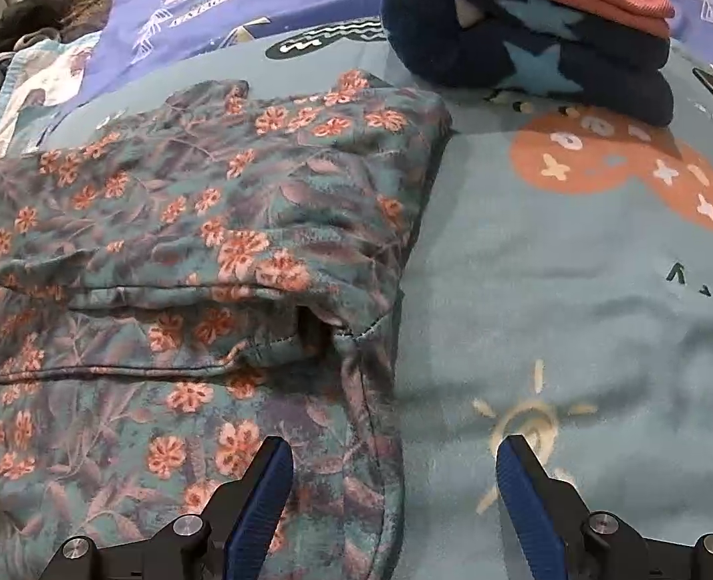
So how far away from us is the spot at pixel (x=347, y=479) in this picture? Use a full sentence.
The spot at pixel (x=347, y=479) sits 11.3 centimeters from the camera.
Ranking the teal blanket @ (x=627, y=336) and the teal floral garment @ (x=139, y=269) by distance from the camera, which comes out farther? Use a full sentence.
Of the teal blanket @ (x=627, y=336) and the teal floral garment @ (x=139, y=269), the one sitting further away is the teal floral garment.
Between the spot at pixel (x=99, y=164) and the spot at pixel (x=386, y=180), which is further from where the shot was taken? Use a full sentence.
When the spot at pixel (x=386, y=180) and the spot at pixel (x=99, y=164) are compared by camera distance, the farther is the spot at pixel (x=99, y=164).
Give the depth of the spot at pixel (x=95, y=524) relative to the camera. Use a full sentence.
The spot at pixel (x=95, y=524) lies at roughly 10.8 centimeters from the camera.
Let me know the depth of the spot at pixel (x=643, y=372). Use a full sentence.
The spot at pixel (x=643, y=372) appears at a camera distance of 11.8 centimeters.
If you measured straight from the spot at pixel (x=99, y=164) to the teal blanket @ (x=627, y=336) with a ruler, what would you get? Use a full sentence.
The teal blanket @ (x=627, y=336) lies at a distance from the spot at pixel (x=99, y=164) of about 33.4 centimeters.
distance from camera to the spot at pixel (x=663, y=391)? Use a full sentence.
The camera is separated from the spot at pixel (x=663, y=391) by 11.2 centimeters.
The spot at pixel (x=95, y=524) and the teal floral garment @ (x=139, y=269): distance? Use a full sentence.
In the real scene, the spot at pixel (x=95, y=524) and the teal floral garment @ (x=139, y=269) are separated by 10.5 centimeters, point to point.
